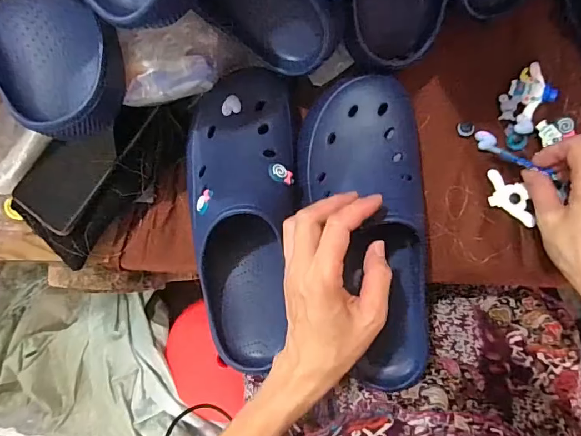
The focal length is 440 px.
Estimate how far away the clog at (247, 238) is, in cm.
41.1
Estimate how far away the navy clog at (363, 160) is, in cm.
39.2
